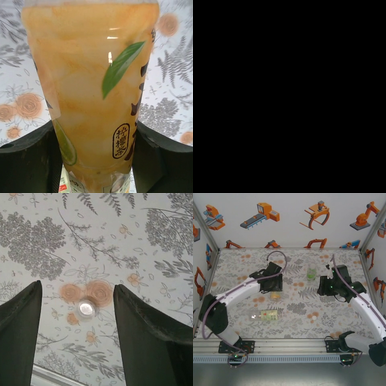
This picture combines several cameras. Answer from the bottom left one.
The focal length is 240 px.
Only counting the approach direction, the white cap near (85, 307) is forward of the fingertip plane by 8.0cm.
